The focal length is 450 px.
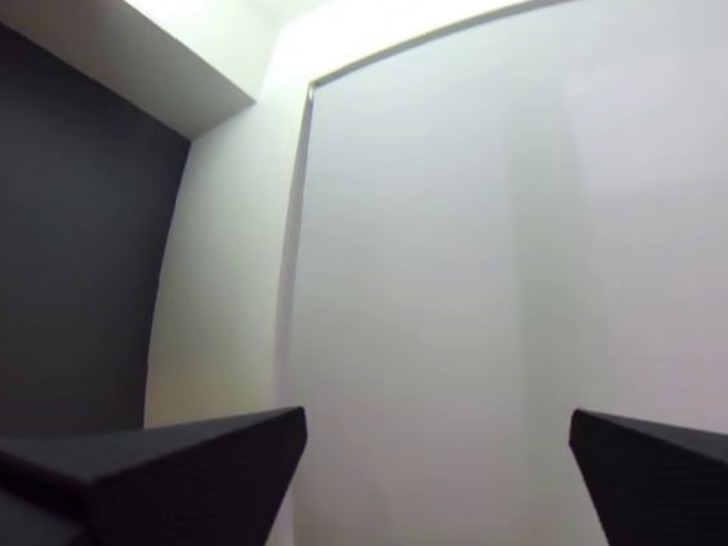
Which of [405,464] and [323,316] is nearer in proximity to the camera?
[405,464]

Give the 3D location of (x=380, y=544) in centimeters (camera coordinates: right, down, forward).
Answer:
(1.4, 45.8, 66.7)

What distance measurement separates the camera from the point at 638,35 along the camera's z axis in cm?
68.6

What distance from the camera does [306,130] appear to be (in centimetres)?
108.1

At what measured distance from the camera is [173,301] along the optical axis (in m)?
1.155

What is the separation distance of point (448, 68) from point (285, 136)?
1.432 ft

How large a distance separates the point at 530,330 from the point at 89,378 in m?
1.061

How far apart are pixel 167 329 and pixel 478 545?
3.080 ft

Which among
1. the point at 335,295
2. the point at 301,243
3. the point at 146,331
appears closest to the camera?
the point at 335,295

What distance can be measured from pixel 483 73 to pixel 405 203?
1.089 feet

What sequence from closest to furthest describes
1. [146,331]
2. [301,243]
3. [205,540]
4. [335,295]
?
[205,540] → [335,295] → [301,243] → [146,331]

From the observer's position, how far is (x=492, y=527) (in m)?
0.587

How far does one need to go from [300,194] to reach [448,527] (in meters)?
0.755

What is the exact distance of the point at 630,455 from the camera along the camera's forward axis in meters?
0.070

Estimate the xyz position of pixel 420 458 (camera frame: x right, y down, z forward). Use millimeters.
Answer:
(85, 300, 683)

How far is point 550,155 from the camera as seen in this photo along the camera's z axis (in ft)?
2.379

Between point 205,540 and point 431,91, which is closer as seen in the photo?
point 205,540

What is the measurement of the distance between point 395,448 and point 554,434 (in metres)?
0.266

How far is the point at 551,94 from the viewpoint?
0.758 meters

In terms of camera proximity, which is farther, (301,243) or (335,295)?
(301,243)

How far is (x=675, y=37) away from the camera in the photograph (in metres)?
0.641

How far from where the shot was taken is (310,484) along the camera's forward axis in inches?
30.41

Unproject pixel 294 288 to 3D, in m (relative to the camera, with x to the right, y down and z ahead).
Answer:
(-0.145, 0.031, 0.935)
